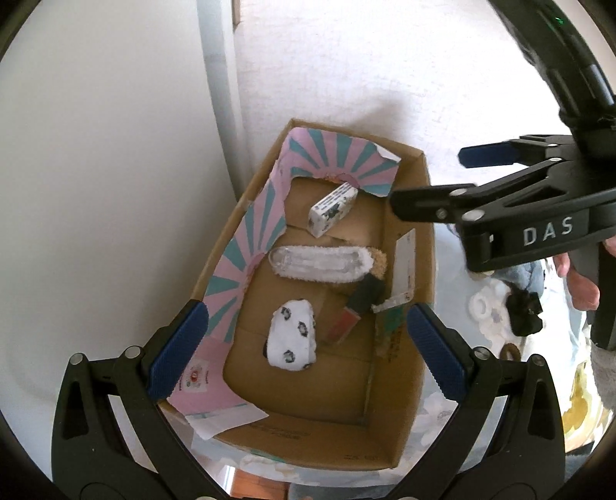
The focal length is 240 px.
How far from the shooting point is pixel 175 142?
6.96 inches

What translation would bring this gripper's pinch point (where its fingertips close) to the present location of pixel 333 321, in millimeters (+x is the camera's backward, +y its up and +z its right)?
(-80, -37, 25)

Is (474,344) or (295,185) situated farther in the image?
(295,185)

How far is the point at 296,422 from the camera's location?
153 mm

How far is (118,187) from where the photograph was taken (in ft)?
0.442

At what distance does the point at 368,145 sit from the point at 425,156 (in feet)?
0.209

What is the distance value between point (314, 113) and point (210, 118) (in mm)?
116

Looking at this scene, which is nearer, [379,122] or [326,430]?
[326,430]

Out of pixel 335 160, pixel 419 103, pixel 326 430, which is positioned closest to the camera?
pixel 326 430

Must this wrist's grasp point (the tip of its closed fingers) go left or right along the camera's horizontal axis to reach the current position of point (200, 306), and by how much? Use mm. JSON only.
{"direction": "left", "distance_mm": 48}

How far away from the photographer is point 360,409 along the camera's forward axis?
0.552 ft

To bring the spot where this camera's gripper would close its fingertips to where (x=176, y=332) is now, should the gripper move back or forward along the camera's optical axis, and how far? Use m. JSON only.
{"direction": "back", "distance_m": 0.053}

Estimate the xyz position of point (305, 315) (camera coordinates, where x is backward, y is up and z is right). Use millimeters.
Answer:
(-186, -57, -2)

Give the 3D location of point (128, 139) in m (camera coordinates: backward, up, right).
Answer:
(-0.128, 0.079, -0.135)

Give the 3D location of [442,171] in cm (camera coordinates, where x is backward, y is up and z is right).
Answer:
(-24.6, 8.9, 16.4)

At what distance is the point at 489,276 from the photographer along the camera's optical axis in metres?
0.234

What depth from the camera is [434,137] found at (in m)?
0.217

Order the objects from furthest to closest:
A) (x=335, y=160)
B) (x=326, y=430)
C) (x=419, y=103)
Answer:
(x=335, y=160), (x=419, y=103), (x=326, y=430)

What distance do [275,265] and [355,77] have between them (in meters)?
0.209

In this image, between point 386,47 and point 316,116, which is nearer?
point 386,47

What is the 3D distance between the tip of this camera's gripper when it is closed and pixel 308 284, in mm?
95

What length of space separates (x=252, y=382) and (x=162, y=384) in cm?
13.6

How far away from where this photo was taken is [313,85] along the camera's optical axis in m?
0.212

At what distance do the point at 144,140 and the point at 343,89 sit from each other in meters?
0.197

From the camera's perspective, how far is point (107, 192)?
12.6 cm

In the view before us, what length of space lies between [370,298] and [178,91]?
0.817ft

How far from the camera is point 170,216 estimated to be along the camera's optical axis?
0.669 feet
